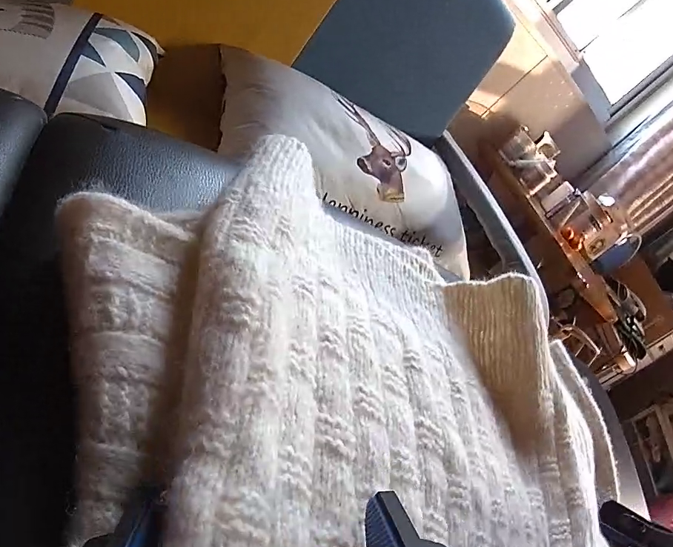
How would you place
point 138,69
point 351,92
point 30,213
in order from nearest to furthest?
point 30,213, point 138,69, point 351,92

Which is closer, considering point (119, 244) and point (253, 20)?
point (119, 244)

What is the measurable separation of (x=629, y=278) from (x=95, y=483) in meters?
2.387

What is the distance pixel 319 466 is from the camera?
120 mm

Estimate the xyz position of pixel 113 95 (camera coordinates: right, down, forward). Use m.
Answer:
(-0.234, -0.212, 0.443)

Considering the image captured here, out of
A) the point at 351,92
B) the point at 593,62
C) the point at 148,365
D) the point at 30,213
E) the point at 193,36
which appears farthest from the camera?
the point at 593,62

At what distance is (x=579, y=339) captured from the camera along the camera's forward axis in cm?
130.8

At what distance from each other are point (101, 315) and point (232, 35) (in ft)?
2.323

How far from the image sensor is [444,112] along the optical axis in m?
0.927

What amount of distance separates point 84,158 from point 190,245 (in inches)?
4.46

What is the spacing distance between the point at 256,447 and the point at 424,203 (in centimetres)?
70.2

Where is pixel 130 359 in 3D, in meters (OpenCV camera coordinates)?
(-0.055, 0.022, 0.111)

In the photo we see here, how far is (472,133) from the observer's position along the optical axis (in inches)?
52.41

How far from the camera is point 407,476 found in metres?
0.141

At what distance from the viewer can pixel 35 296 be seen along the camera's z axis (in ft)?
0.470

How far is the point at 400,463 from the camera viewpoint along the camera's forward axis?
14.4 centimetres

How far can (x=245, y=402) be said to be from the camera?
0.112 m

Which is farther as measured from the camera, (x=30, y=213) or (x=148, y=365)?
(x=30, y=213)

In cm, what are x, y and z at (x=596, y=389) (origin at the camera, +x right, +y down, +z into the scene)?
(42.8, 15.9, 64.0)

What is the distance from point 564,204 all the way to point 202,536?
1.349m

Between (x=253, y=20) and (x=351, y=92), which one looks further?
(x=351, y=92)

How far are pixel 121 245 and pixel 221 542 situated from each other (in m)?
0.091

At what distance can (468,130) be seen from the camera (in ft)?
4.341
